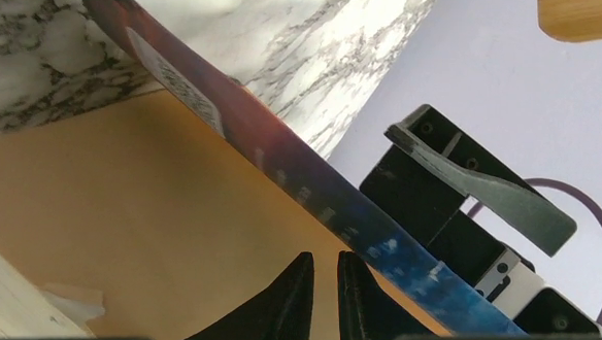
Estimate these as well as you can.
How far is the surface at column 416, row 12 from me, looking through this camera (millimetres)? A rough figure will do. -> around 576 mm
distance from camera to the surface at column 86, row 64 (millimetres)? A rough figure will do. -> around 144 mm
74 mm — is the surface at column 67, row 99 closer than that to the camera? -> no
